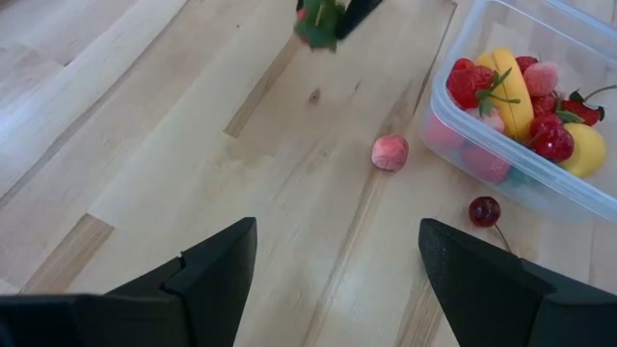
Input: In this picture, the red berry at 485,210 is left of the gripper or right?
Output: Going by the photo, right.
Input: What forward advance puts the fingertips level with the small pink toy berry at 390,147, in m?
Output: 0.130 m more.
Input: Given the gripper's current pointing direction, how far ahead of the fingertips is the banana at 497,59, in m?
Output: 0.186 m along the approach axis.
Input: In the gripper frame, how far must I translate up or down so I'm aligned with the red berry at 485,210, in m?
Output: You'd move 0.046 m down.
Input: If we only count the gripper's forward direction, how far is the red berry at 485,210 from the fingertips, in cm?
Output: Estimated 11.1 cm.
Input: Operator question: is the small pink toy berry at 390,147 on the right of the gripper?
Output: yes
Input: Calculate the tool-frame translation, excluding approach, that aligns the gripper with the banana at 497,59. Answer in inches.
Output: The gripper should go 5.8 in to the right and 2.4 in up.
